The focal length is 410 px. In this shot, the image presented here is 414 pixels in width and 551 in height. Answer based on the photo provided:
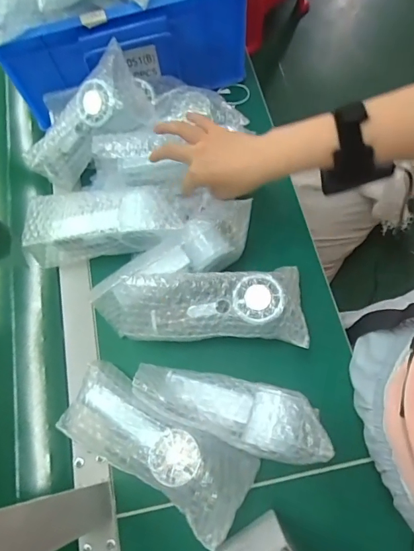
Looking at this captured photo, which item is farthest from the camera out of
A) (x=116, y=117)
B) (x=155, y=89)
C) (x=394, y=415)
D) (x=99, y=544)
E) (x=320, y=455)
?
(x=155, y=89)

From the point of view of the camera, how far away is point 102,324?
501 millimetres

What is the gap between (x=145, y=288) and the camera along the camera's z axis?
441 mm

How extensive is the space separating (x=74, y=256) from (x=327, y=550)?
1.427 ft

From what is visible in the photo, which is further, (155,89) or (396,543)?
(155,89)

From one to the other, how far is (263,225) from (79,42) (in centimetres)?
32.6

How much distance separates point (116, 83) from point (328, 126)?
27.3 centimetres

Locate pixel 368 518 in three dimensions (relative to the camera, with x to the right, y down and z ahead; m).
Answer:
(0.166, 0.251, 0.426)

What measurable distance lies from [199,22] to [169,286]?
1.158 ft

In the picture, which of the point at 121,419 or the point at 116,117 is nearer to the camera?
the point at 121,419

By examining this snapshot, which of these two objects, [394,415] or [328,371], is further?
[328,371]

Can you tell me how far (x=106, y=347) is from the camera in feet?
1.644

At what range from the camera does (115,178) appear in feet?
1.748

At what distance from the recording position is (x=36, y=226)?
52.8cm

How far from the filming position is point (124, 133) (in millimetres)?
511

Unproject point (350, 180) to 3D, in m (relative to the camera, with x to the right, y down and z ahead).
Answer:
(0.146, -0.097, 0.421)

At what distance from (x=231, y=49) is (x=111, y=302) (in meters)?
0.409

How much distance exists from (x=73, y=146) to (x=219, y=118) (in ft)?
0.636

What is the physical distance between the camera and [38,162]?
0.558m

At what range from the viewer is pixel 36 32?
19.51 inches

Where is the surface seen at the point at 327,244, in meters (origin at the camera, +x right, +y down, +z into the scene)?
(0.346, -0.088, 1.185)

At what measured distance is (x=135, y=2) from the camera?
494 mm

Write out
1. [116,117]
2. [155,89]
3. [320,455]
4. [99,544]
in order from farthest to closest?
[155,89], [116,117], [99,544], [320,455]
